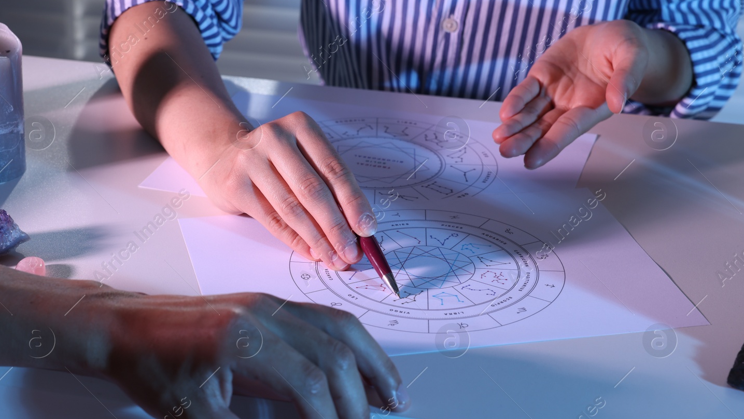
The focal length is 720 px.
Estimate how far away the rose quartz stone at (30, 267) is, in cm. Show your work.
Edge pixels: (15, 266), (46, 274)
True size ≈ 2.8 cm
Size in pixels = √((46 - 15)² + (274 - 266)²) = 32 px
Distance from the camera = focal length × true size / size in pixels = 720 × 2.8 / 32 = 63.0 cm
